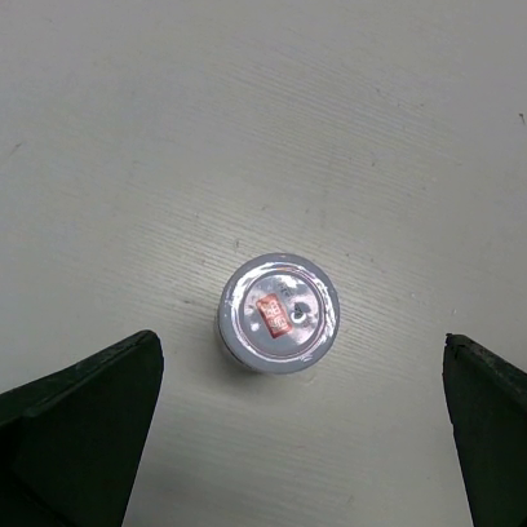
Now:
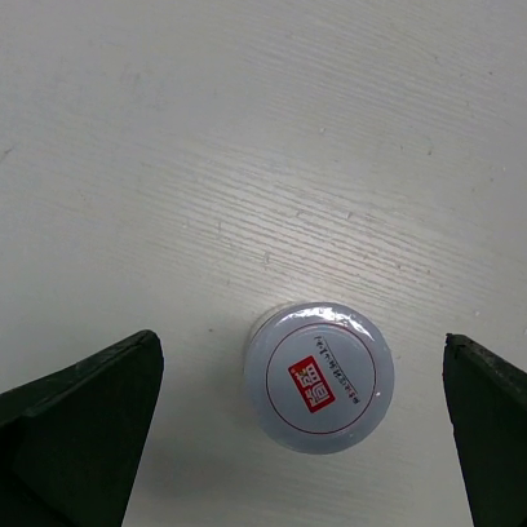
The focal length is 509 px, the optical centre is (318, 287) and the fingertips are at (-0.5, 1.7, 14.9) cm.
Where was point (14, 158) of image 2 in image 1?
[24, 151]
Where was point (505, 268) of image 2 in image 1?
[436, 259]
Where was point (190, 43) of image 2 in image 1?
[177, 67]
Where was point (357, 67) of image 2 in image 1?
[313, 94]
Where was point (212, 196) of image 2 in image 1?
[192, 190]
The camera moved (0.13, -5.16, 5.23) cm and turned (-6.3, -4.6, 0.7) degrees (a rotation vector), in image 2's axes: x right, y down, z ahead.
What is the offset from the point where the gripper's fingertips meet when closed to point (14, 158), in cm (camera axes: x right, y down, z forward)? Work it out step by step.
In image 1: (24, 151)
Lens distortion: small
With the camera's turn undone = (24, 151) rotated by (6.3, 4.6, -0.7) degrees = (65, 100)
Disparity in y = 100 - 158 = -58 px
Pixels from centre = 100 - 287 = -187 px
Depth = (focal length × move down - pixels from centre × move ahead) / disparity = (509 × (-5.16) - (-187) × 5.23) / (-58) = (-2626.44 - (-978.01)) / (-58) = -1648.43 / (-58) = 28.4 cm
Right of the camera ≈ -17.2 cm
Down from the camera ≈ -7.3 cm
Offset = (right, down, depth) - fingertips = (-17.2, -7.3, 28.4) - (-0.5, 1.7, 14.9) = (-16.7, -9.0, 13.5) cm
Between the fingers? no
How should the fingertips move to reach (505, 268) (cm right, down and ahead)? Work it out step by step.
In image 1: (436, 259)
Lens distortion: small
With the camera's turn undone = (436, 259) rotated by (6.3, 4.6, -0.7) degrees = (481, 199)
Disparity in y = 199 - 268 = -69 px
Pixels from centre = 199 - 287 = -88 px
Depth = (focal length × move down - pixels from centre × move ahead) / disparity = (509 × (-5.16) - (-88) × 5.23) / (-69) = (-2626.44 - (-460.24)) / (-69) = -2166.2 / (-69) = 31.4 cm
Right of the camera = (x - centre x) × depth / focal length = (505 - 318) × 31.4 / 509 = 11.5 cm
Down from the camera = (y - centre y) × depth / focal length = (268 - 287) × 31.4 / 509 = -1.2 cm
Offset = (right, down, depth) - fingertips = (11.5, -1.2, 31.4) - (-0.5, 1.7, 14.9) = (12.0, -2.9, 16.5) cm
Between the fingers? no
